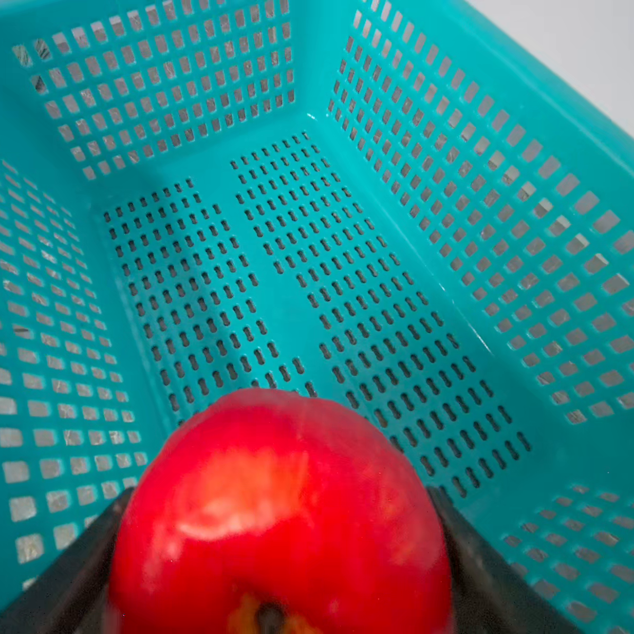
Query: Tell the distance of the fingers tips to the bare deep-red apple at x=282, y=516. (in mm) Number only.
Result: 39
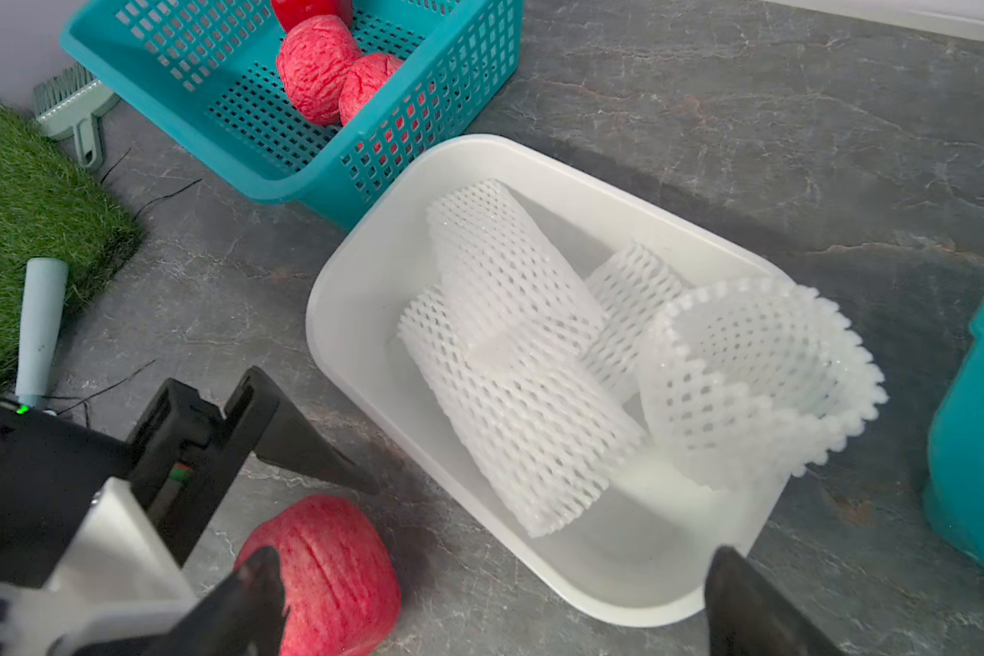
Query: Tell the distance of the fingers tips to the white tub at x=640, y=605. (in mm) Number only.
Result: 126
